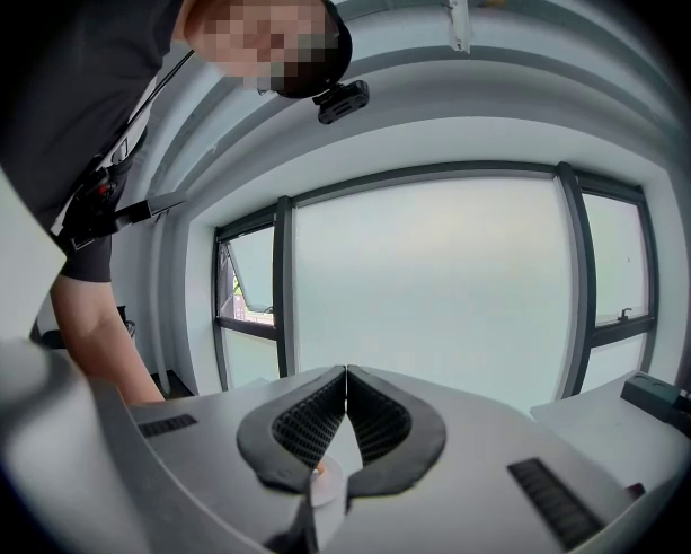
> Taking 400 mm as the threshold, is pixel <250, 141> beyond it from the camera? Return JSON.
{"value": true}
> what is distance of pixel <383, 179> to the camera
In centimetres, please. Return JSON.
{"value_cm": 79.9}
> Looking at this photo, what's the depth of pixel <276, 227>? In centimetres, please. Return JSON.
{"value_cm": 103.1}
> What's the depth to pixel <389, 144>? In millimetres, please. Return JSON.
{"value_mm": 599}
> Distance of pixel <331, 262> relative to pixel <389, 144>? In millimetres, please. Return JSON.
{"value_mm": 648}
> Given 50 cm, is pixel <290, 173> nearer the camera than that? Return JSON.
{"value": false}
